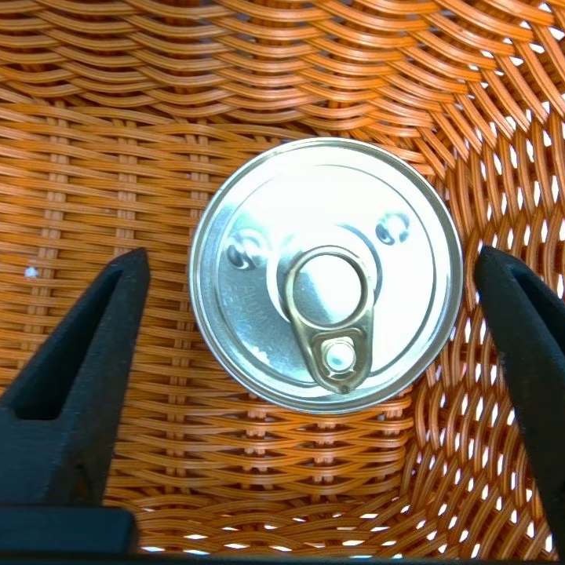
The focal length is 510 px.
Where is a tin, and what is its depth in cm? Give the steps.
Pixel: (325, 275)
Edge pixels: (226, 180), (424, 370)
Apparent size = √((424 - 226)² + (370 - 180)²) = 274 px
Actual size ≈ 6.5 cm
Depth = focal length · actual size / apparent size = 510 · 6.5 / 274 = 12.1 cm
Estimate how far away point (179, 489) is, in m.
0.16
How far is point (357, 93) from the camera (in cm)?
14.9
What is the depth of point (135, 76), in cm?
14.6
